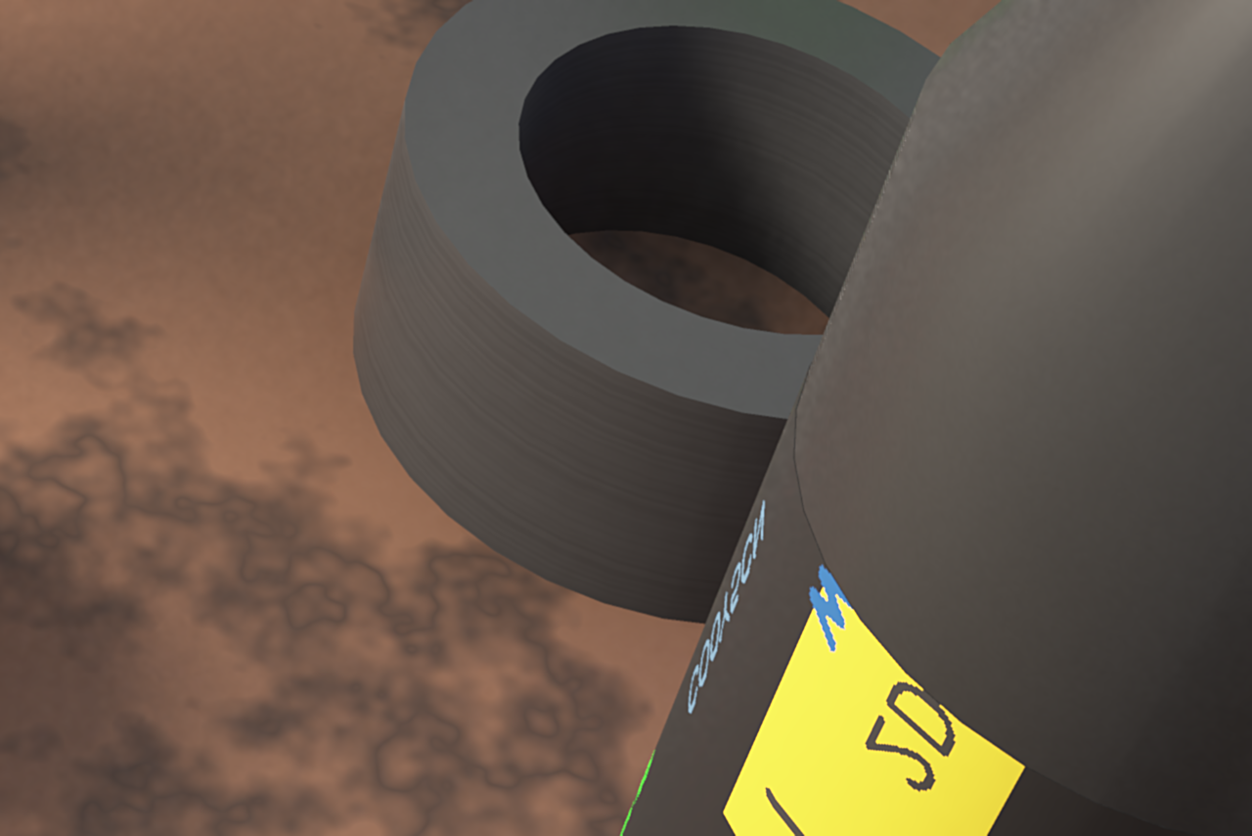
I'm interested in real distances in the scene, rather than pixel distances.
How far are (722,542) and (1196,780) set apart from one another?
0.668 feet

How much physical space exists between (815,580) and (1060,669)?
29mm

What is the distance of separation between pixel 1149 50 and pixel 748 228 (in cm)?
29.6

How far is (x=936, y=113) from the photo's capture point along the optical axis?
0.237 meters

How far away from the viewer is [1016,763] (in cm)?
24.0

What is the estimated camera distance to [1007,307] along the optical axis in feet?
0.728

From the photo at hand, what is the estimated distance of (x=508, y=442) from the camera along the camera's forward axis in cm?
43.4

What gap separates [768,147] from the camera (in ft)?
1.632

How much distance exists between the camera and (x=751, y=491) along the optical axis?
42.7 cm

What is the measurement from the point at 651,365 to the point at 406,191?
52 mm

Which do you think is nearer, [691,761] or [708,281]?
[691,761]

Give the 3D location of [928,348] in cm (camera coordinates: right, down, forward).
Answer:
(2.5, -0.6, 23.1)

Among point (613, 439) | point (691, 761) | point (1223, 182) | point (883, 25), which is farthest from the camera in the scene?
point (883, 25)

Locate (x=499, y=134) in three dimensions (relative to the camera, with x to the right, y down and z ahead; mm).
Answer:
(-20, -46, 446)

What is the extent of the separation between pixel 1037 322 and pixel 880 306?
0.89 inches

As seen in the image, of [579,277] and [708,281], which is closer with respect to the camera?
[579,277]

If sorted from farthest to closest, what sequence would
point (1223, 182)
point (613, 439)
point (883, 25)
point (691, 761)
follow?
1. point (883, 25)
2. point (613, 439)
3. point (691, 761)
4. point (1223, 182)

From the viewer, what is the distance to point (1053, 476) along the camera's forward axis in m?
0.223

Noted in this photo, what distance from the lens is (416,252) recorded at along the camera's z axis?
437mm

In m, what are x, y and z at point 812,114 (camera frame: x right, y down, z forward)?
(0.033, -0.054, 0.490)

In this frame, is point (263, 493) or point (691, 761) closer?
point (691, 761)

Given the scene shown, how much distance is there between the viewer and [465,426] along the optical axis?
43.9 cm

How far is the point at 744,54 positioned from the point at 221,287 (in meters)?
0.100
